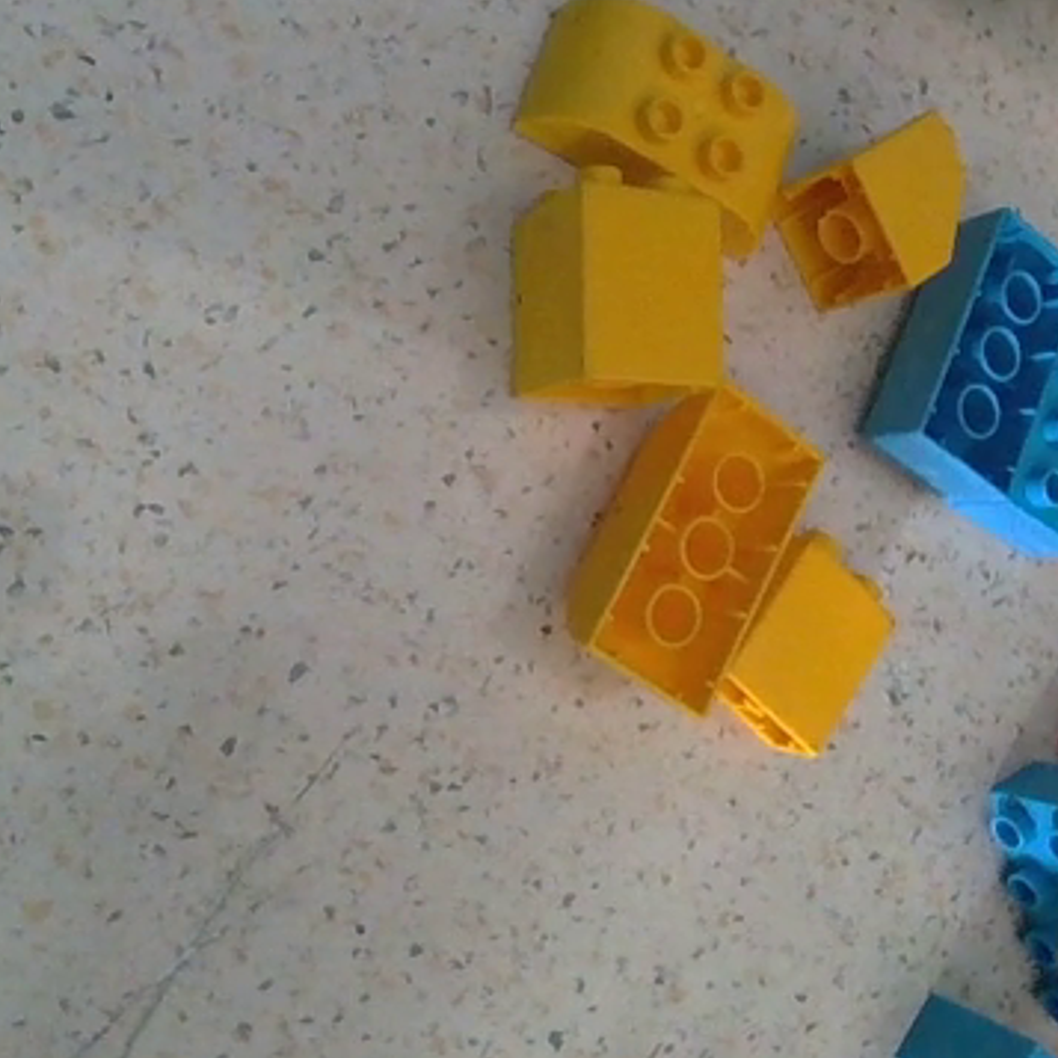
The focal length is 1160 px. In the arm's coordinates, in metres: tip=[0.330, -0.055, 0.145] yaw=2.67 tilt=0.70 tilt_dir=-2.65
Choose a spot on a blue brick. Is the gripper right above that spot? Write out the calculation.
Blue brick: at (1056, 819)
Going straight down, the gripper lands at: (186, 723)
Offset right in the picture: about 0.201 m
Offset up in the picture: about -0.030 m
Picture right, in the arm's axes = (cos(yaw), sin(yaw)) = (cos(2.67), sin(2.67)) = (-0.891, 0.454)
Picture up, in the arm's axes = (-sin(yaw), cos(yaw)) = (-0.454, -0.891)
Move = offset right * picture right + offset up * picture up = 0.201 * (-0.891, 0.454) + (-0.030) * (-0.454, -0.891) = (-0.165, 0.118) m
New position = tip + move = (0.330, -0.055) + (-0.165, 0.118) = (0.165, 0.063) m
Length of the move = sqrt((-0.165)^2 + 0.118^2) = 0.203 m
Lined up (within 0.02 m)? 0.203 >= 0.02, so no
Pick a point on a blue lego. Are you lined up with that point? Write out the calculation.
Blue lego: at (1012, 398)
Going straight down, the gripper lands at: (186, 723)
Offset right in the picture: about 0.192 m
Offset up in the picture: about 0.071 m
Picture right, in the arm's axes = (cos(yaw), sin(yaw)) = (cos(2.67), sin(2.67)) = (-0.891, 0.454)
Picture up, in the arm's axes = (-sin(yaw), cos(yaw)) = (-0.454, -0.891)
Move = offset right * picture right + offset up * picture up = 0.192 * (-0.891, 0.454) + 0.071 * (-0.454, -0.891) = (-0.203, 0.024) m
New position = tip + move = (0.330, -0.055) + (-0.203, 0.024) = (0.127, -0.031) m
Length of the move = sqrt((-0.203)^2 + 0.024^2) = 0.204 m
Lined up (within 0.02 m)? 0.204 >= 0.02, so no
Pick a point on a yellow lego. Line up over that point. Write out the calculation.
Yellow lego: at (629, 93)
Going straight down, the gripper lands at: (186, 723)
Offset right in the picture: about 0.083 m
Offset up in the picture: about 0.128 m
Picture right, in the arm's axes = (cos(yaw), sin(yaw)) = (cos(2.67), sin(2.67)) = (-0.891, 0.454)
Picture up, in the arm's axes = (-sin(yaw), cos(yaw)) = (-0.454, -0.891)
Move = offset right * picture right + offset up * picture up = 0.083 * (-0.891, 0.454) + 0.128 * (-0.454, -0.891) = (-0.132, -0.076) m
New position = tip + move = (0.330, -0.055) + (-0.132, -0.076) = (0.198, -0.131) m
Length of the move = sqrt((-0.132)^2 + (-0.076)^2) = 0.152 m
Lined up to begin with (within 0.02 m)? 0.152 >= 0.02, so no
